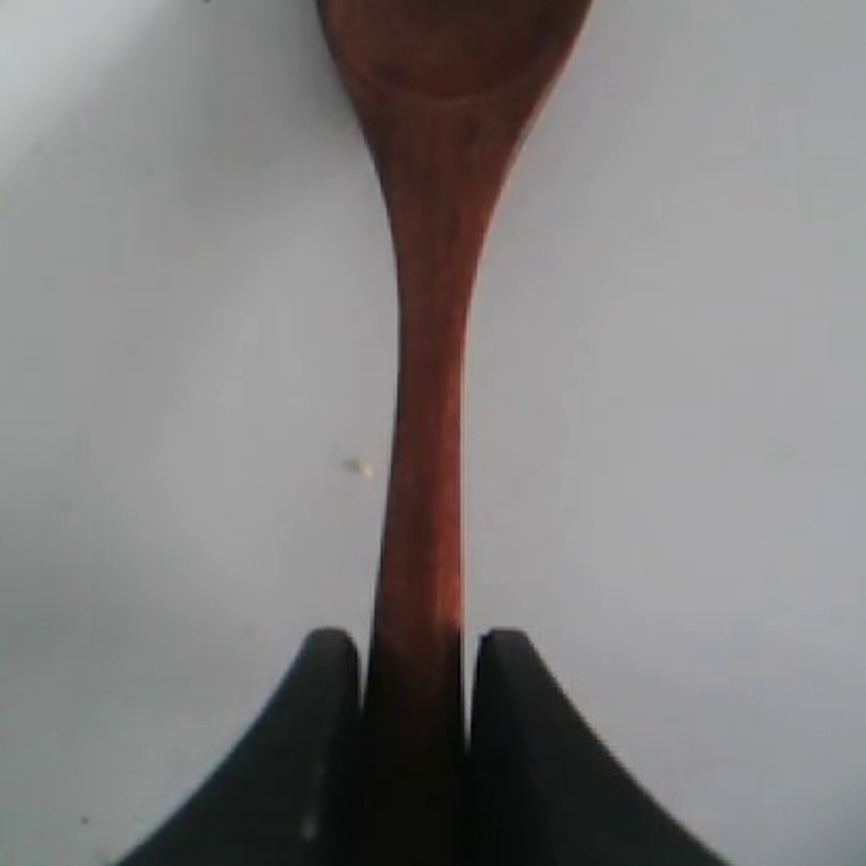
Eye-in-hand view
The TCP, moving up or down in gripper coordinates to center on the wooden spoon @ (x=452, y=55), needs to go 7 cm up.
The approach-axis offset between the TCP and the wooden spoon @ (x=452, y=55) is 4 cm.
